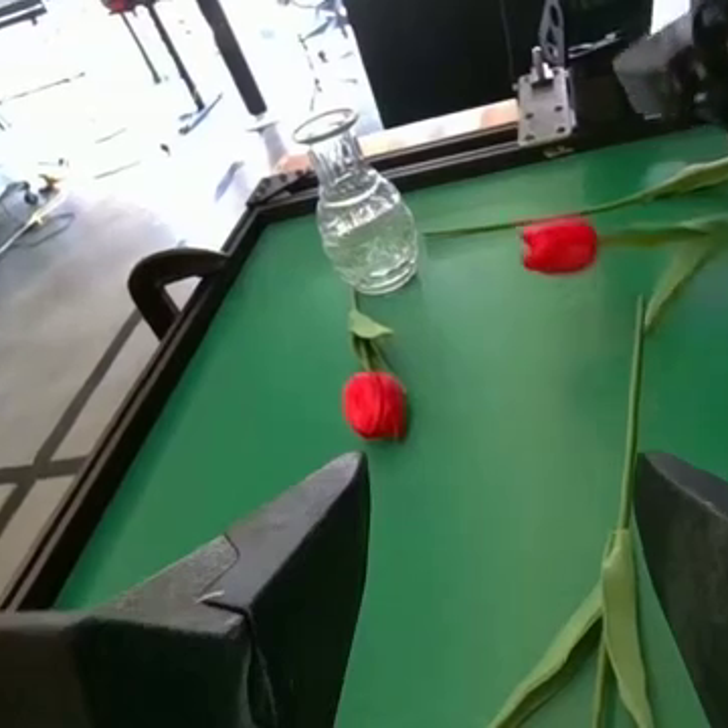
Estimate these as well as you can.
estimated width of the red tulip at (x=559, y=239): 4.8 centimetres
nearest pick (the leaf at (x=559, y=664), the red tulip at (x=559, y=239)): the leaf
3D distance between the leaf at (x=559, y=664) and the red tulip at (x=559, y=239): 26.2 centimetres
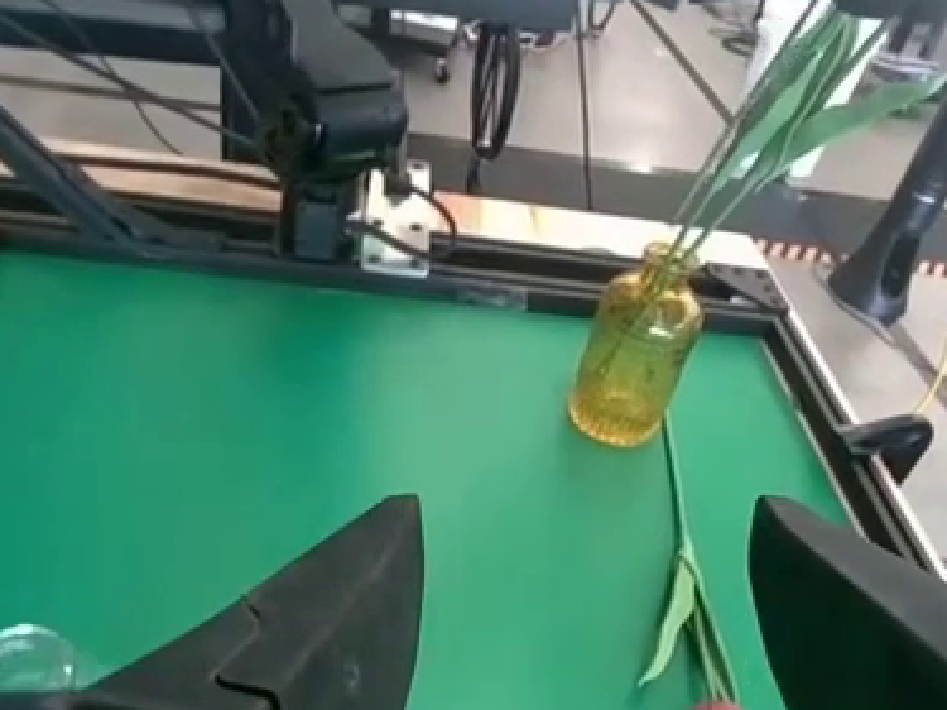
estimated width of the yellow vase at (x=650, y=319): 6.0 centimetres
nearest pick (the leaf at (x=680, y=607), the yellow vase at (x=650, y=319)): the leaf
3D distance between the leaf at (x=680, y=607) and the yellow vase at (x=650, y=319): 16.9 centimetres
